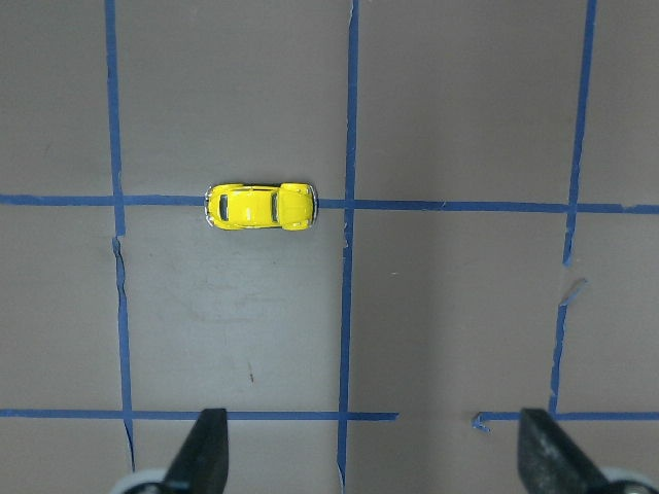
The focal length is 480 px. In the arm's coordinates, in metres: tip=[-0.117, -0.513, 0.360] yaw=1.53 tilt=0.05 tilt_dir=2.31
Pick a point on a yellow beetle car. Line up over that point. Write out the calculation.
Yellow beetle car: at (234, 206)
Going straight down, the gripper lands at: (335, 275)
Gap right in the image ~ -0.099 m
Gap up in the image ~ 0.077 m
Image right, in the arm's axes = (cos(yaw), sin(yaw)) = (cos(1.53), sin(1.53)) = (0.041, 0.999)
Image up, in the arm's axes = (-sin(yaw), cos(yaw)) = (-0.999, 0.041)
Move = gap right * image right + gap up * image up = -0.099 * (0.041, 0.999) + 0.077 * (-0.999, 0.041) = (-0.081, -0.096) m
Goal = tip + move = (-0.117, -0.513) + (-0.081, -0.096) = (-0.198, -0.609) m
Length of the move = sqrt((-0.081)**2 + (-0.096)**2) = 0.126 m
Already lined up (within 0.02 m)? 0.126 >= 0.02, so no
